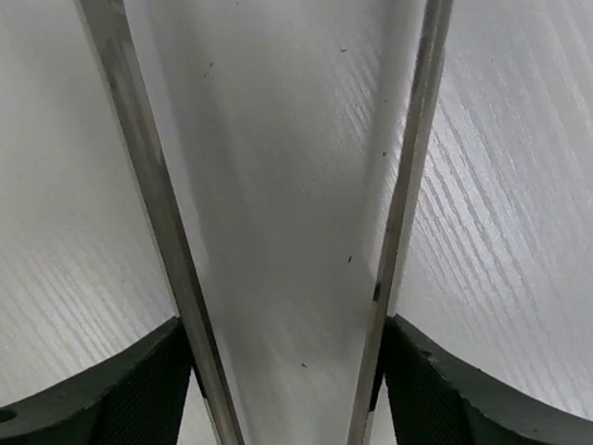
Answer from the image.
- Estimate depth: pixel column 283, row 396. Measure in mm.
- 153 mm
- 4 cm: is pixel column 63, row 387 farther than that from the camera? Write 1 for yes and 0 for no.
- 1
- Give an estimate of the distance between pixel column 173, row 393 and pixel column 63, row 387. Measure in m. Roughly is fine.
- 0.04 m
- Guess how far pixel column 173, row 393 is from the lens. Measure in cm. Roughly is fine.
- 12 cm
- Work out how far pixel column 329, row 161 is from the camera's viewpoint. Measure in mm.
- 137 mm
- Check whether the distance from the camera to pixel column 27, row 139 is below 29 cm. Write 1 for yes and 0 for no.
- 1
